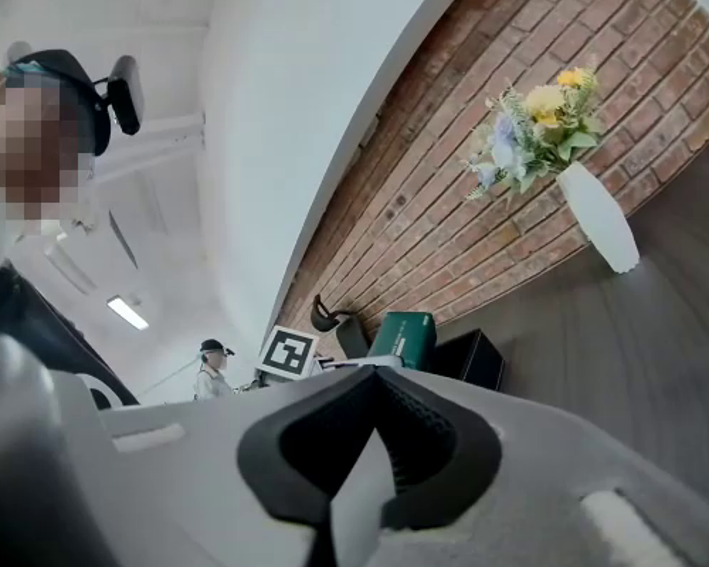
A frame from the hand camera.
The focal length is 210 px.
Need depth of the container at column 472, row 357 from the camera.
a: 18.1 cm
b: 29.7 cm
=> b
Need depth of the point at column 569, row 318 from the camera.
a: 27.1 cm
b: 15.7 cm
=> a
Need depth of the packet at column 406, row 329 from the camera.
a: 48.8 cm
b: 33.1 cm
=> b
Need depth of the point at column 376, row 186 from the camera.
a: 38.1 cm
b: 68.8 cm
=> b
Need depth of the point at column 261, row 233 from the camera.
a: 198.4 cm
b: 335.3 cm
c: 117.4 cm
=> c
